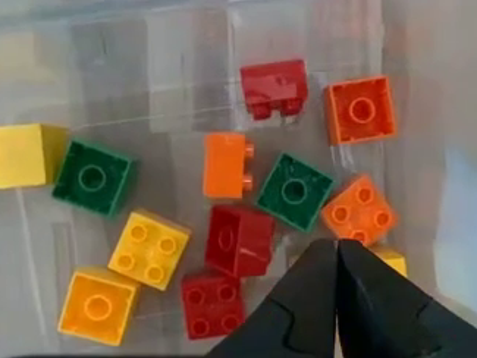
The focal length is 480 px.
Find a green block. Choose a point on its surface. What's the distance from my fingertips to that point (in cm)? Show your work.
Where the fingertips would meet: at (339, 263), depth: about 11.0 cm
Green block: at (297, 188), depth: about 25.3 cm
Forward = object depth - fingertip depth = 25.3 - 11.0 = 14.3 cm
Right of the fingertips: about -0.9 cm
Down from the fingertips: about -1.5 cm
Total distance = sqrt(forward^2 + right^2 + down^2) = sqrt(14.3^2 + (-0.9)^2 + (-1.5)^2) = 14.4 cm
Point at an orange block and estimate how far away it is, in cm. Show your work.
Position in the image: (358, 214)
Opposite edges: (341, 194), (380, 238)
Span in pixels = sqrt((380 - 341)^2 + (238 - 194)^2) = 59 px
Actual span: about 3.2 cm
Distance from the camera = focal length * actual span / span in pixels = 480 * 3.2 / 59 = 26.0 cm
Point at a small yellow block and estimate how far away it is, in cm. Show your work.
Position in the image: (22, 147)
Opposite edges: (23, 124), (27, 186)
Span in pixels = sqrt((27 - 23)^2 + (186 - 124)^2) = 62 px
Actual span: about 3.0 cm
Distance from the camera = focal length * actual span / span in pixels = 480 * 3.0 / 62 = 23.2 cm
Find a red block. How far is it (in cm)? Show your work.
Position in the image: (238, 251)
Opposite edges: (236, 276), (244, 205)
Span in pixels = sqrt((244 - 236)^2 + (276 - 205)^2) = 71 px
Actual span: about 3.7 cm
Distance from the camera = focal length * actual span / span in pixels = 480 * 3.7 / 71 = 25.0 cm
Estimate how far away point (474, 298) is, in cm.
28.6
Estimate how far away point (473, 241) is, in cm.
28.4
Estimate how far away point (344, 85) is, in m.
0.247
